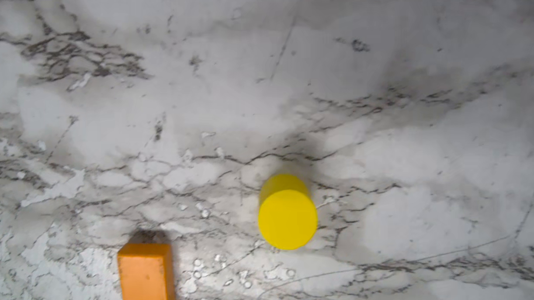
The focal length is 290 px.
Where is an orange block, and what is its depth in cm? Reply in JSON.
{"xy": [144, 262], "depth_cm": 17.1}
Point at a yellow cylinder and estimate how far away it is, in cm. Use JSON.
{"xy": [287, 216], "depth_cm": 14.4}
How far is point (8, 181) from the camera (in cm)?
17.8
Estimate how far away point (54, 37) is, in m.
0.155
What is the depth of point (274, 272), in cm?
18.6
